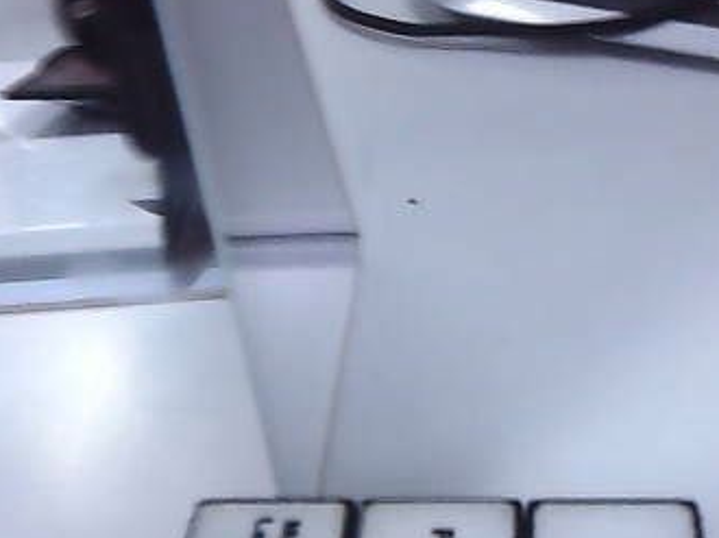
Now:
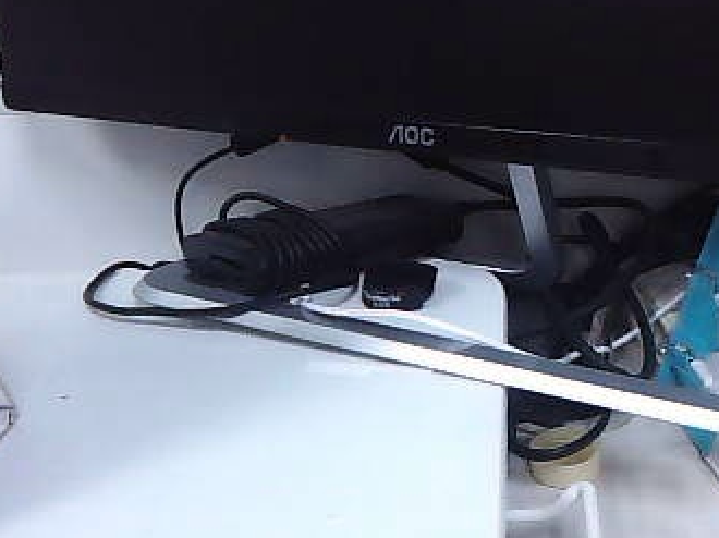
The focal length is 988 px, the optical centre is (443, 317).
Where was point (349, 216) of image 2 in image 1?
out of view
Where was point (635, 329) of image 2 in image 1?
out of view
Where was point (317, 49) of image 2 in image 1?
out of view
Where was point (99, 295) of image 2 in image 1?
out of view
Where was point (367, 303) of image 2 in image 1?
out of view
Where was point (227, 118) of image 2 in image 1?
out of view
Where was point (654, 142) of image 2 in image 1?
out of view
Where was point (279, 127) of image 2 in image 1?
out of view
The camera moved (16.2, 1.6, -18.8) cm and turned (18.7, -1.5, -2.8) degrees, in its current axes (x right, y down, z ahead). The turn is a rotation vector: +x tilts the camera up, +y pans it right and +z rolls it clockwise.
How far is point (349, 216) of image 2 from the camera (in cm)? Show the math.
Same point in image 1: out of view, so can't triangulate
Depth ≈ 53.1 cm
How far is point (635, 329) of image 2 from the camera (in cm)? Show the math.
Same point in image 1: out of view, so can't triangulate
Depth ≈ 50.8 cm
